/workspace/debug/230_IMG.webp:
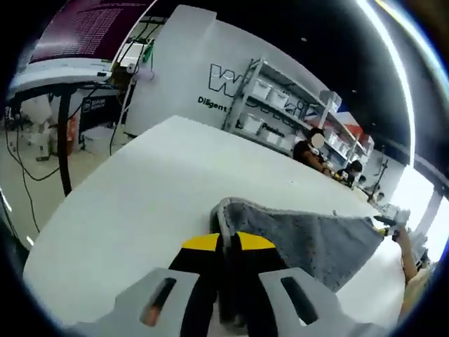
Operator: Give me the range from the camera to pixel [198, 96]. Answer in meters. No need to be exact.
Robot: About 2.27 m
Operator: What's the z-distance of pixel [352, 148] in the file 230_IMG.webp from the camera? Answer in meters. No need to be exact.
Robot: About 2.70 m
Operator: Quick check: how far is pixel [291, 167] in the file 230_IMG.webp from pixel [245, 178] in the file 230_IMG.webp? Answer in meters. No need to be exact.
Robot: About 0.49 m
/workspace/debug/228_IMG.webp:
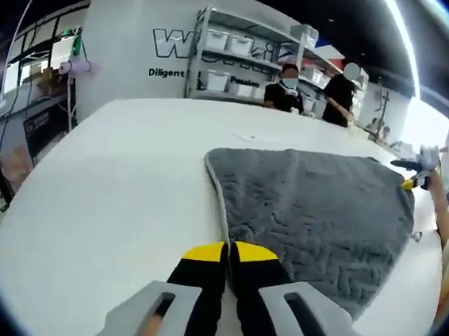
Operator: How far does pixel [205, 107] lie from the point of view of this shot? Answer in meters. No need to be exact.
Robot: About 0.68 m
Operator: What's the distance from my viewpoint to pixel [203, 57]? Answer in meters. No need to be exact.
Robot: About 2.13 m
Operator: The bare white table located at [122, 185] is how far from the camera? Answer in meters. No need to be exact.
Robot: About 0.18 m
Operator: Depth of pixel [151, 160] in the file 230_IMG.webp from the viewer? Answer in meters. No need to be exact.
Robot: About 0.24 m
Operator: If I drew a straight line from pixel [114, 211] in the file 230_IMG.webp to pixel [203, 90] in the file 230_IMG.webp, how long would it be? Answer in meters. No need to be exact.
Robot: About 2.55 m
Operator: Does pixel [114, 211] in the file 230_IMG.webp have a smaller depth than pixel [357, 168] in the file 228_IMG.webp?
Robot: Yes
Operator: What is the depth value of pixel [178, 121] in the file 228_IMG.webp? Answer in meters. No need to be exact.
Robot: About 0.44 m
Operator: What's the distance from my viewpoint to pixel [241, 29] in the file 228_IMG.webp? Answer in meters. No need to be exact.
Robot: About 1.97 m
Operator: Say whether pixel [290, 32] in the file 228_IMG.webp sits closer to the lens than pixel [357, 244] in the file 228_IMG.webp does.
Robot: No
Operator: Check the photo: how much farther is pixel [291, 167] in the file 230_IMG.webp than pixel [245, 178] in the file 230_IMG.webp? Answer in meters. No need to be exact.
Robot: About 0.39 m
